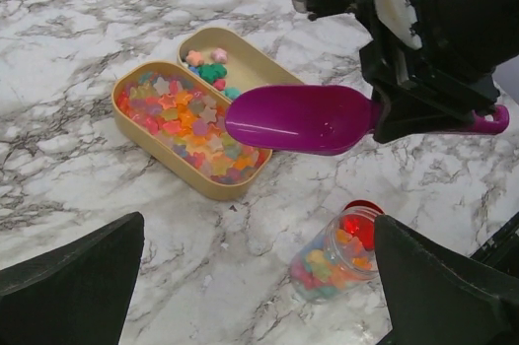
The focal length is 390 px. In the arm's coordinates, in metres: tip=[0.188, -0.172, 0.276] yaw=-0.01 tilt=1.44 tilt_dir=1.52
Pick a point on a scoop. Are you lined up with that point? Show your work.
Scoop: pixel (290, 117)
Where the gripper would land if lowered vertically: (191, 336)
Gap right in the picture ≈ 0.052 m
Gap up in the picture ≈ 0.155 m
Picture right, in the arm's axes = (cos(yaw), sin(yaw)) = (cos(-0.01), sin(-0.01)) = (1.000, -0.010)
Picture up, in the arm's axes = (-sin(yaw), cos(yaw)) = (0.010, 1.000)
Move = gap right × picture right + gap up × picture up = 0.052 × (1.000, -0.010) + 0.155 × (0.010, 1.000) = (0.054, 0.154) m
Target = tip + move = (0.188, -0.172) + (0.054, 0.154) = (0.242, -0.018) m
Distance to move = √(0.054² + 0.154²) = 0.163 m
Lined up (within 0.02 m)? 0.163 ≥ 0.02, so no
